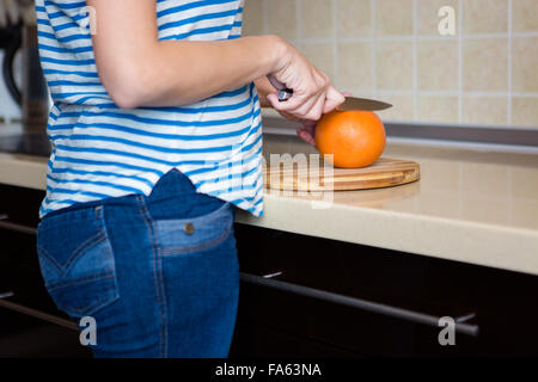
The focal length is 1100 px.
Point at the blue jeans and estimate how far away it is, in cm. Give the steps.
Position in the image: (147, 271)
Edge pixels: (37, 238), (236, 297)
Size in the image = √((236 − 37)² + (297 − 238)²) = 208 px
Actual size ≈ 26.8 cm
Distance = focal length × actual size ÷ size in the image = 1100 × 26.8 ÷ 208 = 141.7 cm
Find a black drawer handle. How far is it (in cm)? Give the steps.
Position in the image: (358, 302)
Edge pixels: (240, 276), (477, 331)
Size in the image = √((477 − 240)² + (331 − 276)²) = 243 px
Actual size ≈ 32.8 cm
Distance = focal length × actual size ÷ size in the image = 1100 × 32.8 ÷ 243 = 148.5 cm
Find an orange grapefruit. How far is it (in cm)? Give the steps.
Position in the image: (350, 137)
Edge pixels: (316, 133), (385, 142)
Size in the image = √((385 − 316)² + (142 − 133)²) = 70 px
Actual size ≈ 11.0 cm
Distance = focal length × actual size ÷ size in the image = 1100 × 11.0 ÷ 70 = 172.9 cm
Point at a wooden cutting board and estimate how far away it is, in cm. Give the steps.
Position in the image: (341, 176)
Edge pixels: (264, 179), (420, 173)
Size in the image = √((420 − 264)² + (179 − 173)²) = 156 px
Actual size ≈ 23.5 cm
Distance = focal length × actual size ÷ size in the image = 1100 × 23.5 ÷ 156 = 165.7 cm
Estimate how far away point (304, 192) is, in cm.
162.3
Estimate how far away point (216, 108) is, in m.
1.455
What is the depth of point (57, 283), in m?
1.432
